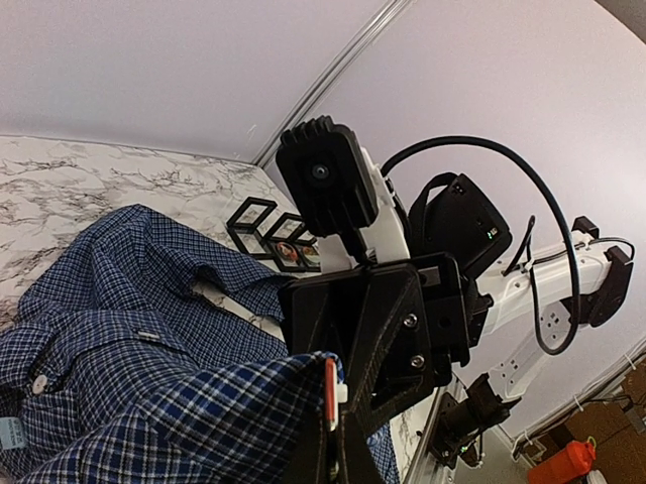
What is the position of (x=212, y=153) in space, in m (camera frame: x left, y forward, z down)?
(0.279, 0.760, -0.226)

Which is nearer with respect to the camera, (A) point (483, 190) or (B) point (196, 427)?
(B) point (196, 427)

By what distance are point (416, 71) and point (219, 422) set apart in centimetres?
83.0

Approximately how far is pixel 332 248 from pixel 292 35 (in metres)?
0.64

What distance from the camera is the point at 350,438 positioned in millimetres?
74

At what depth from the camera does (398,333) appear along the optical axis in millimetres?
150

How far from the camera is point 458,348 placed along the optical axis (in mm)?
169

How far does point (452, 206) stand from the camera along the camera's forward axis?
225 mm

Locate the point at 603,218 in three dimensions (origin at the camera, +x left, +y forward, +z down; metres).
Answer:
(-0.585, 0.565, -0.065)

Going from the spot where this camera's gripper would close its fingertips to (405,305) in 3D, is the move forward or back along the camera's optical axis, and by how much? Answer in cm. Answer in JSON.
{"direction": "forward", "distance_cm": 4.9}

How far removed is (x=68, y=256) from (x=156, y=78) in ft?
1.29

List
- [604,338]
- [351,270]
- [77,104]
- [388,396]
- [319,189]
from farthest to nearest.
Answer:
[604,338] → [77,104] → [351,270] → [319,189] → [388,396]

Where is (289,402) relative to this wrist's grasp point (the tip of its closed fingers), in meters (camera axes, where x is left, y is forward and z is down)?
(0.014, 0.009, -0.003)

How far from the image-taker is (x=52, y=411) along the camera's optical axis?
0.15 meters

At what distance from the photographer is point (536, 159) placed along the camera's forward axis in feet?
2.05

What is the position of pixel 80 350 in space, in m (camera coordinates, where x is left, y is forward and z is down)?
(0.155, 0.166, 0.063)

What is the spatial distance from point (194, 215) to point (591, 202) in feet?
2.58

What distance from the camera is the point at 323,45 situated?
2.367 feet

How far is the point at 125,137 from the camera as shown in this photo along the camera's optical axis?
535 millimetres

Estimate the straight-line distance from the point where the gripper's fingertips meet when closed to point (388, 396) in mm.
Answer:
41

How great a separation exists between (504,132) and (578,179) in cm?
19.7

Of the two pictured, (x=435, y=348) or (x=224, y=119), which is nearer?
(x=435, y=348)

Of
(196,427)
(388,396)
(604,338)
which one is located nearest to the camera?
(196,427)

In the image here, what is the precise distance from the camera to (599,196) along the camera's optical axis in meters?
0.57

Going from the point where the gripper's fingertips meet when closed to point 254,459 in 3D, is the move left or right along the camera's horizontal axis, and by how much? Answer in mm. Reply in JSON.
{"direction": "left", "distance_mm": 27}

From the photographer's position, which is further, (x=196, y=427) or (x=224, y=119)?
(x=224, y=119)

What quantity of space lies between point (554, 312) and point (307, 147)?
420 mm
